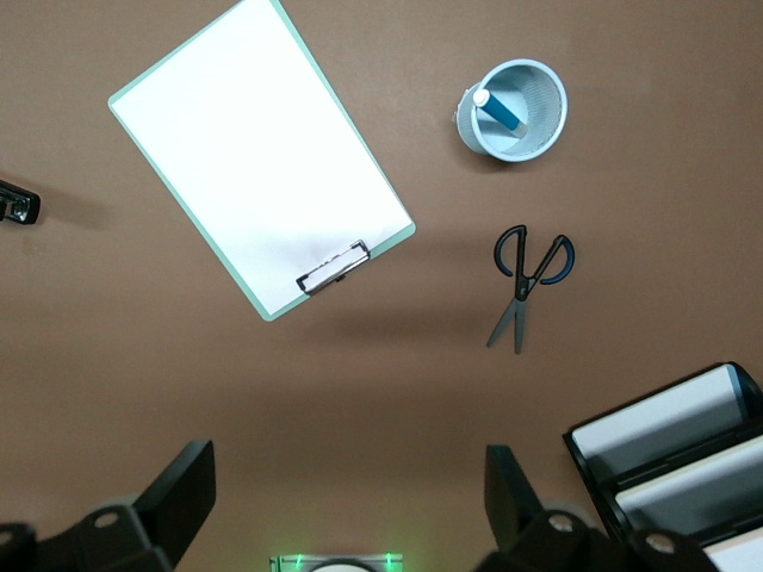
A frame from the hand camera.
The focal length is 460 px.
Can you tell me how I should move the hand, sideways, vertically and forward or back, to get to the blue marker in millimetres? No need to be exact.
Right: 101 millimetres / up: 199 millimetres / forward: 268 millimetres
